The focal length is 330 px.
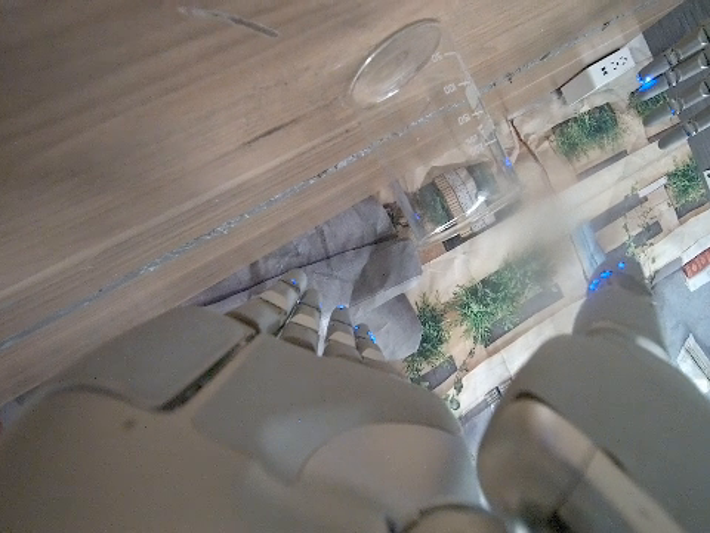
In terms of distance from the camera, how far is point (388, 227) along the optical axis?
599mm

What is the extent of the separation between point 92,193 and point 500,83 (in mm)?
399

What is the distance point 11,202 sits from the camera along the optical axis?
13.1 cm

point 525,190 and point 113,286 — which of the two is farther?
point 525,190

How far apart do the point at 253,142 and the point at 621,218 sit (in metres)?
0.844

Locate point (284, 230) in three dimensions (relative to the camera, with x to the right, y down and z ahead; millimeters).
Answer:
(-92, -44, 449)

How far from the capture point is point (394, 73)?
0.664ft

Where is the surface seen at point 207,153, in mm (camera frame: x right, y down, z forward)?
(-73, -52, 173)

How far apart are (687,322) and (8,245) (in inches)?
43.77

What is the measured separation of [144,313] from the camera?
430 millimetres

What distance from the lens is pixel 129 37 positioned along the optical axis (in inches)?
3.87

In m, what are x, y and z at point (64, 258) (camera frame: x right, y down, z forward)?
(-0.158, -0.004, 0.192)

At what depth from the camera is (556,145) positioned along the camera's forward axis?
2.265 feet

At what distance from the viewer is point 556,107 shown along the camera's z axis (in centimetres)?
70.8

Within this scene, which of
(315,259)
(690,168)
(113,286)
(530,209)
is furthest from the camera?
(690,168)

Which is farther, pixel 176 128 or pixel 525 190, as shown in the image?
pixel 525 190

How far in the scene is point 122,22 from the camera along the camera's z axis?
94 mm

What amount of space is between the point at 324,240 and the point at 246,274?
0.448 feet

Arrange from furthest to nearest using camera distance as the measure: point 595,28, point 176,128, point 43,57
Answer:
point 595,28 > point 176,128 > point 43,57

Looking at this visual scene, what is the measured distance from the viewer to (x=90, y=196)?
0.507ft

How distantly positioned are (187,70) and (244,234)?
0.809ft

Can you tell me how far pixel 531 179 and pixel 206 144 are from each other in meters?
0.666
